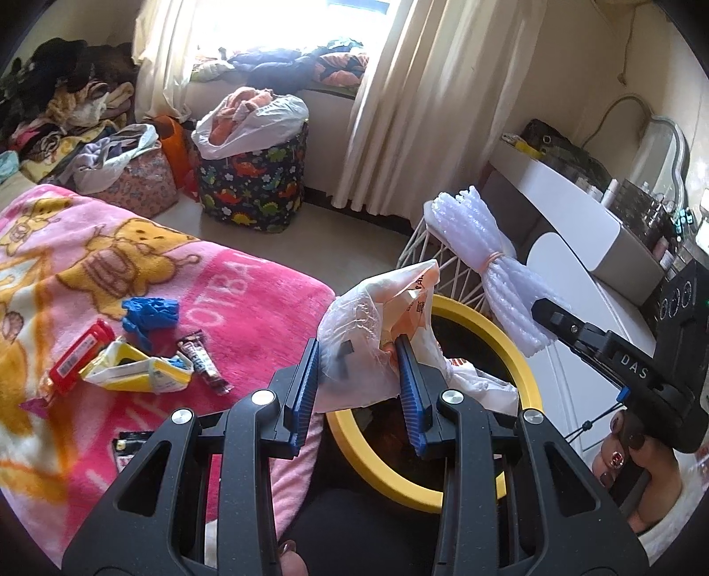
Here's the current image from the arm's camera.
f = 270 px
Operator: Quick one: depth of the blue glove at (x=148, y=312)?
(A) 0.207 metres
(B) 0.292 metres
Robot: A
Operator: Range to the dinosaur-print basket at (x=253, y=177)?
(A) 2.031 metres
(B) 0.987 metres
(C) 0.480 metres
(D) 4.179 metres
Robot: B
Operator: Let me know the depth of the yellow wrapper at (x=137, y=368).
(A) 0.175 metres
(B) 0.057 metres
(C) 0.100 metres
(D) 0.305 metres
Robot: A
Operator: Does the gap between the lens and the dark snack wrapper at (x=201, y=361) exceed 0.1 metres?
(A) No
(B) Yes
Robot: B
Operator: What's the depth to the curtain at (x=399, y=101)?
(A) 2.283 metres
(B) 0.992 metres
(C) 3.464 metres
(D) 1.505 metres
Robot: B
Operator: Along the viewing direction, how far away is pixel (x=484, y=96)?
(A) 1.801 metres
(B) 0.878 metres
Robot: B
